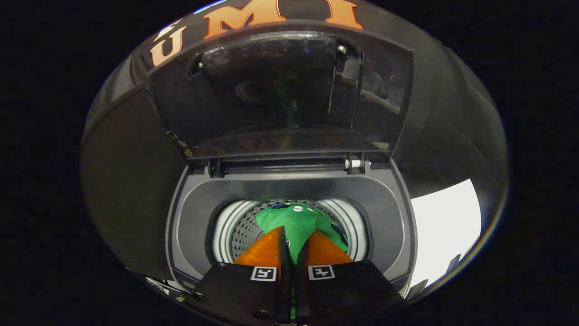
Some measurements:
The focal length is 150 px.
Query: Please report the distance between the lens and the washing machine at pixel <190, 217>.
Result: Somewhere near 199 millimeters.
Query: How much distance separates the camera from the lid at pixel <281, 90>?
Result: Roughly 164 millimeters from the viewpoint.
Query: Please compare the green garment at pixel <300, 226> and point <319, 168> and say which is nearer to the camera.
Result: The green garment at pixel <300, 226> sits closer.
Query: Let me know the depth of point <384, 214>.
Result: It's about 198 millimeters away.
